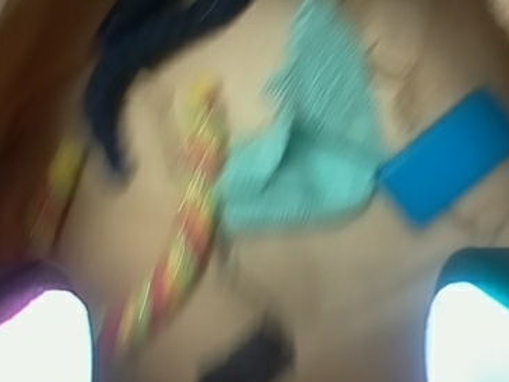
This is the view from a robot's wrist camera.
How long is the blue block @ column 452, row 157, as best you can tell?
Around 6.2cm, longest side.
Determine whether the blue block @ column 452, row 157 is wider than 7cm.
no
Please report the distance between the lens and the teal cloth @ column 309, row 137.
The depth is 19.8cm.
